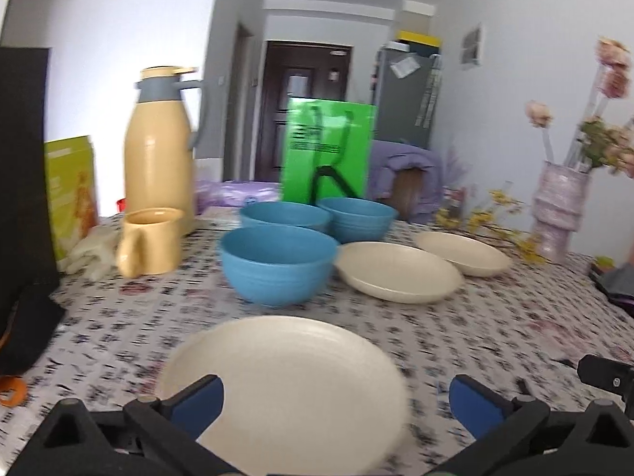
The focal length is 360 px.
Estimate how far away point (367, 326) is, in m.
0.416
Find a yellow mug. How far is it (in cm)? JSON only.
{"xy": [151, 244], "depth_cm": 44.4}
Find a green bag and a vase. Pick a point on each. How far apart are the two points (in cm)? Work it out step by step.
Green bag: at (329, 136), depth ≈ 68.0 cm
Vase: at (560, 194), depth ≈ 70.0 cm
Offset across the image ≈ 54.7 cm
Depth offset = 70.0 - 68.0 = 2.0 cm
Distance = √(offset across the image² + depth offset²) = √(54.7² + 2.0²) = 54.7 cm
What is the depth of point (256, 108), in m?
4.397
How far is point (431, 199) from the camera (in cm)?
132.8
